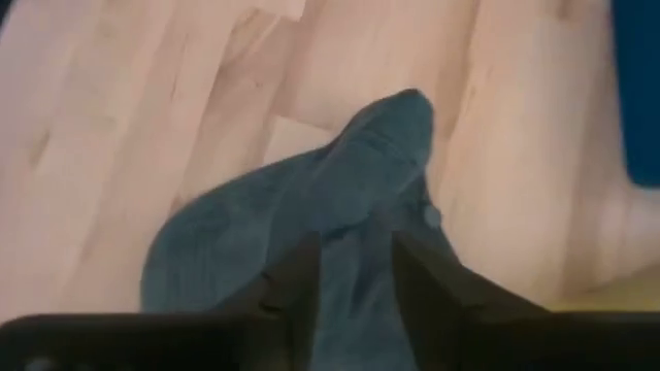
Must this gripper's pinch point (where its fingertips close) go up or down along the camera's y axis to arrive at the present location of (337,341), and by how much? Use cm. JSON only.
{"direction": "down", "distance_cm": 8.7}

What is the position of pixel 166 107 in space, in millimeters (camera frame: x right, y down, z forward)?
(-115, -57, 238)

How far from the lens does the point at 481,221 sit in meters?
0.256

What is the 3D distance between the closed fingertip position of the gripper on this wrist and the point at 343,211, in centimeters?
12.2

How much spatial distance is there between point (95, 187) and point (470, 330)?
9.76 inches

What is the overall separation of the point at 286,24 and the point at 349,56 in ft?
0.177

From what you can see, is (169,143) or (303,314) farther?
(169,143)

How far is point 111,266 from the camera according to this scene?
0.722 feet

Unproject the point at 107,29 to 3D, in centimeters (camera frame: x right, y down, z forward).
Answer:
(-15.9, -11.4, 23.9)

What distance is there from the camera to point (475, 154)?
0.262 meters

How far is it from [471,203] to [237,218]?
0.174 m

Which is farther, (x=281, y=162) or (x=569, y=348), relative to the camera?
(x=281, y=162)

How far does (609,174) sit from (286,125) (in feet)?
0.881

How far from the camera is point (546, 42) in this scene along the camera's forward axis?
0.930 ft

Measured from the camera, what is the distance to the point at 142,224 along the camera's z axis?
0.226 metres

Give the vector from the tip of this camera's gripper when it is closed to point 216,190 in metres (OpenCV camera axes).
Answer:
(-0.087, -0.017, 0.119)

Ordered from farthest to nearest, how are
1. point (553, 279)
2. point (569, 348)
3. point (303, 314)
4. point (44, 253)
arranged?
point (553, 279) → point (44, 253) → point (303, 314) → point (569, 348)

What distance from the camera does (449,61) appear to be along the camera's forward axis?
0.885ft

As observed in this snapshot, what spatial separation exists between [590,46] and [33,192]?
0.447m

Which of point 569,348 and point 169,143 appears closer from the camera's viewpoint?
point 569,348

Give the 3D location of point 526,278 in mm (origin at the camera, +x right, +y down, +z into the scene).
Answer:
(152, 70, 255)

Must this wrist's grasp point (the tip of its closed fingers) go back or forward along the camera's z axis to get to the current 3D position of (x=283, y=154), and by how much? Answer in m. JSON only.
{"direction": "forward", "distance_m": 0.134}

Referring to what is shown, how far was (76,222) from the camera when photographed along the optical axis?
0.221 metres

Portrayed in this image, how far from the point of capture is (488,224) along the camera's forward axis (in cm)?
25.6

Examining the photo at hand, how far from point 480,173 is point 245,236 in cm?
18.3

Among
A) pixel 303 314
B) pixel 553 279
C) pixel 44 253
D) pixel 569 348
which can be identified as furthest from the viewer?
pixel 553 279

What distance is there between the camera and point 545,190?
266mm
